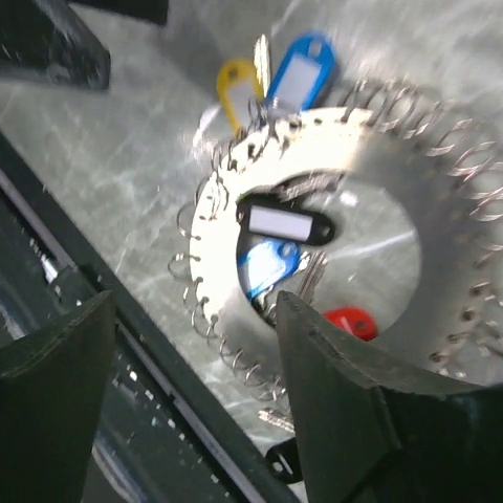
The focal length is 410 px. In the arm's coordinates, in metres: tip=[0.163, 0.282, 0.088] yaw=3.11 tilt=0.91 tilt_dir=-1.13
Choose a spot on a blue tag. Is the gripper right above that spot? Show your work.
Blue tag: pixel (269, 262)
Spot straight below the gripper: (274, 273)
Offset right in the image ~ -0.002 m
Offset up in the image ~ 0.006 m
Image right, in the arm's axes = (cos(yaw), sin(yaw)) = (cos(3.11), sin(3.11)) = (-1.000, 0.032)
Image up, in the arm's axes = (-sin(yaw), cos(yaw)) = (-0.032, -1.000)
Move = offset right * image right + offset up * image up = -0.002 * (-1.000, 0.032) + 0.006 * (-0.032, -1.000) = (0.002, -0.006) m
Target = tip + move = (0.163, 0.282) + (0.002, -0.006) = (0.165, 0.276) m
Length of the move = sqrt(0.002**2 + (-0.006)**2) = 0.006 m
Lined up (within 0.02 m)? 0.006 < 0.02, so yes
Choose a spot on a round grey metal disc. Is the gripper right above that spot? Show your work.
Round grey metal disc: pixel (442, 308)
Spot straight below the gripper: (274, 273)
Offset right in the image ~ 0.077 m
Offset up in the image ~ -0.011 m
Image right, in the arm's axes = (cos(yaw), sin(yaw)) = (cos(3.11), sin(3.11)) = (-1.000, 0.032)
Image up, in the arm's axes = (-sin(yaw), cos(yaw)) = (-0.032, -1.000)
Move = offset right * image right + offset up * image up = 0.077 * (-1.000, 0.032) + (-0.011) * (-0.032, -1.000) = (-0.077, 0.013) m
Target = tip + move = (0.163, 0.282) + (-0.077, 0.013) = (0.086, 0.295) m
Length of the move = sqrt((-0.077)**2 + 0.013**2) = 0.078 m
Lined up (within 0.02 m)? 0.078 >= 0.02, so no
